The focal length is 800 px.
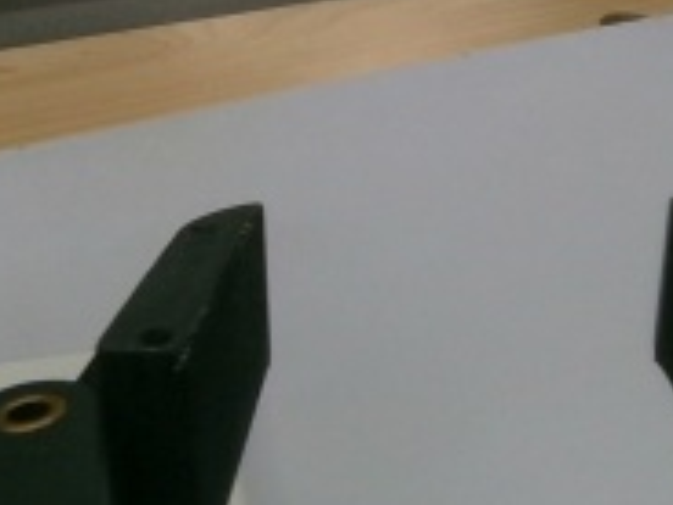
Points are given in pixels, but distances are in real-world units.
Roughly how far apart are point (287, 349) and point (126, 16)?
139.9 centimetres

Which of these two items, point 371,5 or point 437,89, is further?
point 371,5

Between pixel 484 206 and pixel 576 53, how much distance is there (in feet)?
0.450

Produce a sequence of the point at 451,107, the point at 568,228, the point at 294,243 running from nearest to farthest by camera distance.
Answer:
the point at 294,243, the point at 568,228, the point at 451,107

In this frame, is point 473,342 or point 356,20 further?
point 356,20

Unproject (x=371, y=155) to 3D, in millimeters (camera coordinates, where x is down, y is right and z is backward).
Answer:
(-39, 14, -313)

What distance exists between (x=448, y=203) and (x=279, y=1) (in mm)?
1409

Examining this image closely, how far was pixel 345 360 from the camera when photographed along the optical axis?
9.58 inches

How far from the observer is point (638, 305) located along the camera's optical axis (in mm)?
273

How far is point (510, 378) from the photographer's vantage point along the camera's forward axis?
24.5 centimetres

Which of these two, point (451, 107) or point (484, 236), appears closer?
point (484, 236)

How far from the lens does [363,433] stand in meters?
0.227

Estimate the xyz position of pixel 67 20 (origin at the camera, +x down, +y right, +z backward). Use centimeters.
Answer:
(-42.7, -49.0, -146.7)

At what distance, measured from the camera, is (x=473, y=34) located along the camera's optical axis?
1.421 ft

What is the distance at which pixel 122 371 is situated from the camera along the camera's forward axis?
7.1 cm

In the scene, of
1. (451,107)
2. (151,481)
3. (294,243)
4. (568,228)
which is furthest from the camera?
(451,107)

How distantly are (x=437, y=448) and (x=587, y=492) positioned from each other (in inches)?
1.70

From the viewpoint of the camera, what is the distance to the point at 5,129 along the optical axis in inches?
13.08

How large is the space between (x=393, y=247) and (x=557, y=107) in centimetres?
12.6

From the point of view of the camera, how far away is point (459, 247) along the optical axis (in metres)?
0.283

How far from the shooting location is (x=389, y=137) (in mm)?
323

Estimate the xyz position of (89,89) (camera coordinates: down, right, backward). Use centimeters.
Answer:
(-7.3, -10.9, -35.6)

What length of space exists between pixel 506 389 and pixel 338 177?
0.106 metres
